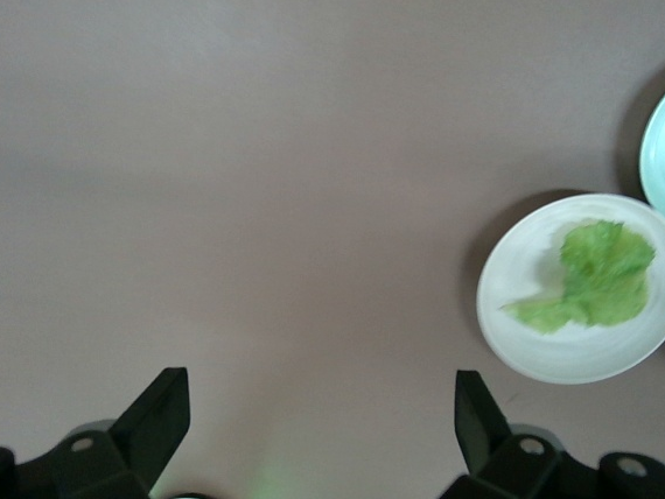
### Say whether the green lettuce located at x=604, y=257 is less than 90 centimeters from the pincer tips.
Yep

